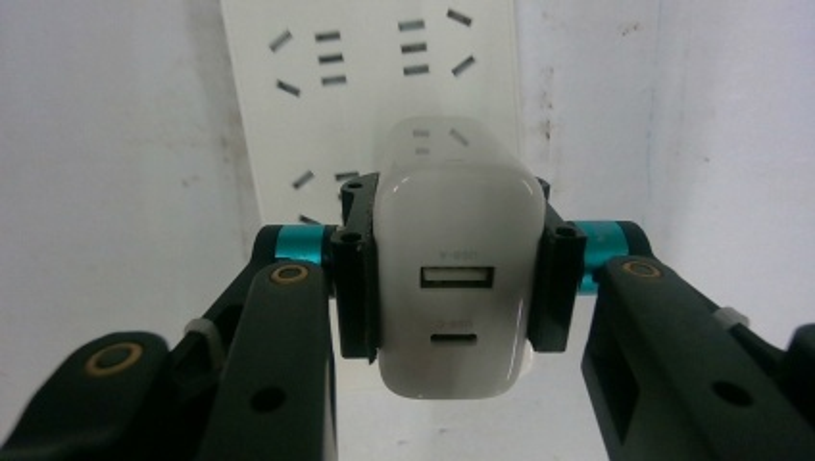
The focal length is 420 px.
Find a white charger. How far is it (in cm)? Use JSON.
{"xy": [454, 260], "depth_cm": 8.7}
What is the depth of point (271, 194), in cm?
13.4
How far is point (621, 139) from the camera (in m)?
0.155
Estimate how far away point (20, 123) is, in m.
0.161
